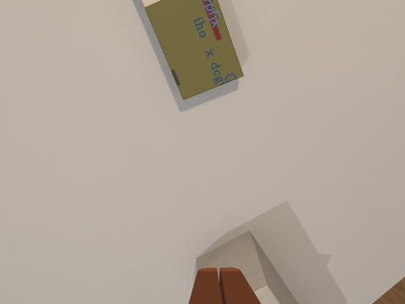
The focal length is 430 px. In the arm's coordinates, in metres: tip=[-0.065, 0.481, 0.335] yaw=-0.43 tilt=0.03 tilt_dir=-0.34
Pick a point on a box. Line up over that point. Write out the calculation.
Box: at (194, 43)
Spot straight below the gripper: (178, 55)
Gap right in the picture ≈ 0.013 m
Gap up in the picture ≈ 0.010 m
Picture right, in the arm's axes = (cos(yaw), sin(yaw)) = (cos(-0.43), sin(-0.43)) = (0.909, -0.417)
Picture up, in the arm's axes = (-sin(yaw), cos(yaw)) = (0.417, 0.909)
Move = gap right × picture right + gap up × picture up = 0.013 × (0.909, -0.417) + 0.010 × (0.417, 0.909) = (0.016, 0.004) m
New position = tip + move = (-0.065, 0.481) + (0.016, 0.004) = (-0.049, 0.485) m
Distance to move = √(0.016² + 0.004²) = 0.016 m
Already lined up (within 0.02 m)? 0.016 < 0.02, so yes
